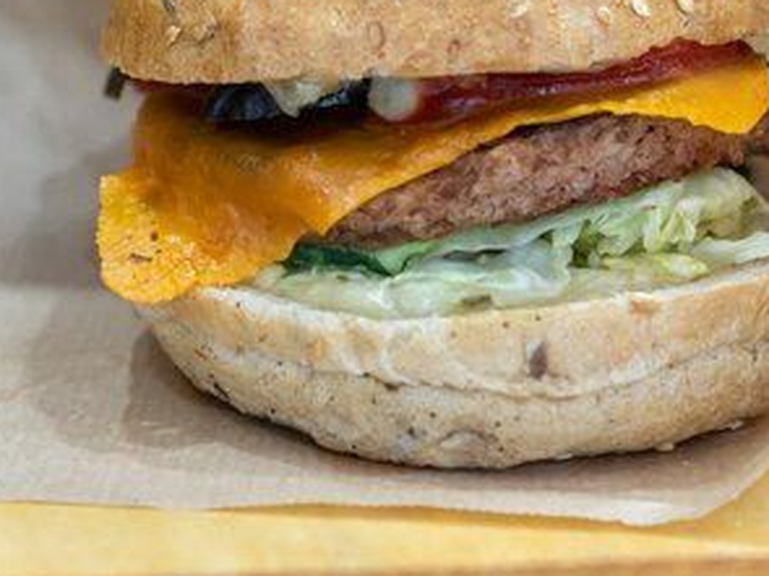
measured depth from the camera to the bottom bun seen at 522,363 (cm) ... 43.7
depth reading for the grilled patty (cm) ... 45.1
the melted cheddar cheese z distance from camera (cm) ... 44.8
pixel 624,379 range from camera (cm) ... 44.1
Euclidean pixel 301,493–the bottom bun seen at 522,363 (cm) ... 3.8
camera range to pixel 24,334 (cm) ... 48.7
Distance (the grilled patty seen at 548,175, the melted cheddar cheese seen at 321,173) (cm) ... 3.5
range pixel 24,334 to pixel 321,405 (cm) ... 6.7
